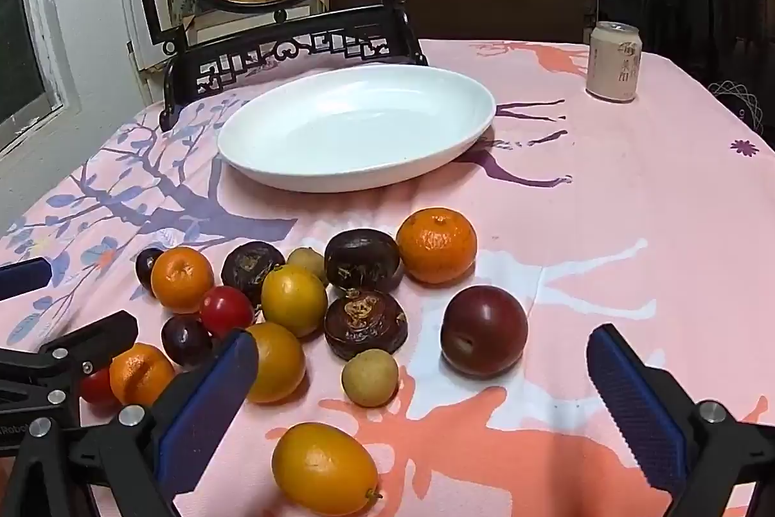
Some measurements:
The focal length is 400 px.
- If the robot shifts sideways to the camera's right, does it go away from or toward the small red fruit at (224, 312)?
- away from
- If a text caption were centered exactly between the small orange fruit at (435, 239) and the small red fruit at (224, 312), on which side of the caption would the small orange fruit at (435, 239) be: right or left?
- right
